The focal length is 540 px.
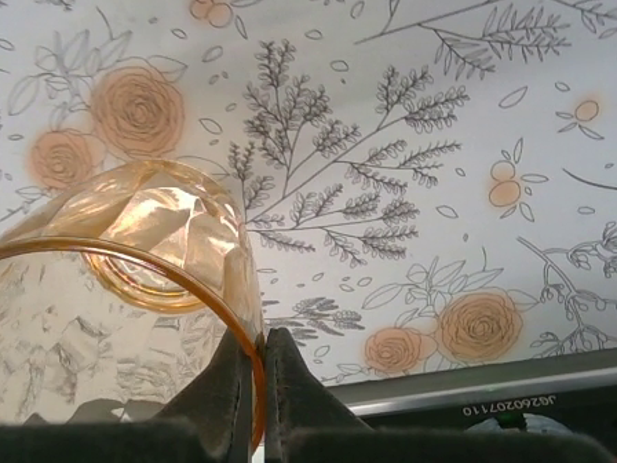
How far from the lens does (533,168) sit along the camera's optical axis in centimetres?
23.1

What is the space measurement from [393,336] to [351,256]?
0.154 feet

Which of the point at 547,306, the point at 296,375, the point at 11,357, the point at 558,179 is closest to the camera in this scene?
the point at 296,375

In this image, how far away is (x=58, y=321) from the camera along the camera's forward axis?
6.48 inches

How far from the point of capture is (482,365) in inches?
10.55

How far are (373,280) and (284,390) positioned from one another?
15.9 centimetres

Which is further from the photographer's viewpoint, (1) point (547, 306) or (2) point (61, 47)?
(1) point (547, 306)

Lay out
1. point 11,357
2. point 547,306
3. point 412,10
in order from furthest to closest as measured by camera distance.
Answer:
1. point 547,306
2. point 412,10
3. point 11,357

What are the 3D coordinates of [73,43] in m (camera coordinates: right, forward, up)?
(-0.094, 0.214, 0.075)

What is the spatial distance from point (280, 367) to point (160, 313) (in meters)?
0.102

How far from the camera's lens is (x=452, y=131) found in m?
0.226

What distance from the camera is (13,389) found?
0.144m

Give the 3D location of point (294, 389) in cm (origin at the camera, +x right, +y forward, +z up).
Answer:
(-0.3, 9.6, -2.8)

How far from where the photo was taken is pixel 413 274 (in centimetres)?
24.9

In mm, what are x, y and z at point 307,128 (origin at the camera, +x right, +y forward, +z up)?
(-1, 226, 42)

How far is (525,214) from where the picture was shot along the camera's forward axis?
0.239 m

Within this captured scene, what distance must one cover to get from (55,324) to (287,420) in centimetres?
11.2

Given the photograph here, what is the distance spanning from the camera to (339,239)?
24.3 centimetres

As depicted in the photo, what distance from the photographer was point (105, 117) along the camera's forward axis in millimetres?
224

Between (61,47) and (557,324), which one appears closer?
(61,47)

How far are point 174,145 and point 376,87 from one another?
0.283 feet

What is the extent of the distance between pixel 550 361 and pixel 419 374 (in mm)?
62
